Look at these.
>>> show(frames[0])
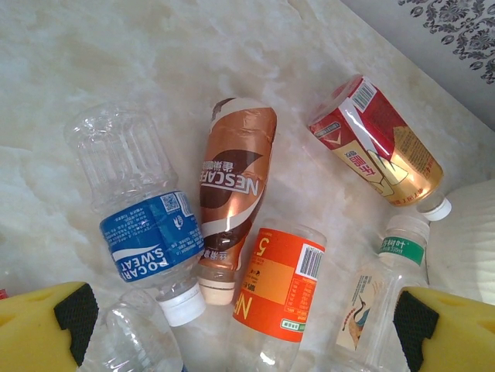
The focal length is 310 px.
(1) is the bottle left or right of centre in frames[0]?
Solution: Left
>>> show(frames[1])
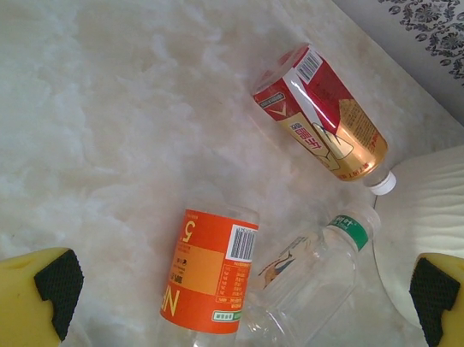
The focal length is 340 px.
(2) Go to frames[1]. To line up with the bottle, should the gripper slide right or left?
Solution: Right
